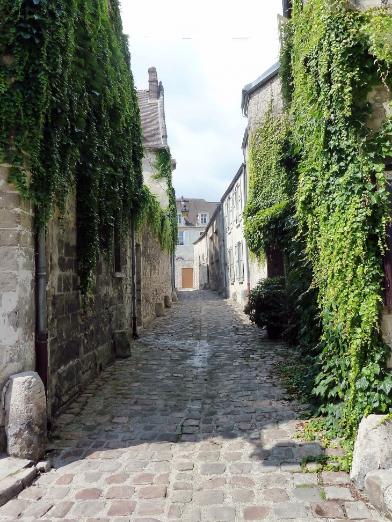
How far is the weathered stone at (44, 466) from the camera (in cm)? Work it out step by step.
Endpoints: (35, 465), (52, 465)
True size: about 14.8 cm
Size in pixels = 52 - 35 = 17 px
Focal length: about 390 px
Distance from the camera = focal length * true size / size in pixels = 390 * 14.8 / 17 = 339.5 cm
